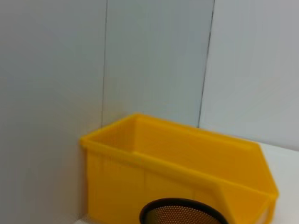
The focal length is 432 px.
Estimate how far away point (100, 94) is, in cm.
58.0
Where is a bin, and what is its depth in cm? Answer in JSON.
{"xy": [177, 168], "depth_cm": 48.2}
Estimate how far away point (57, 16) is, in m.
0.467
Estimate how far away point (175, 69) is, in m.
0.783
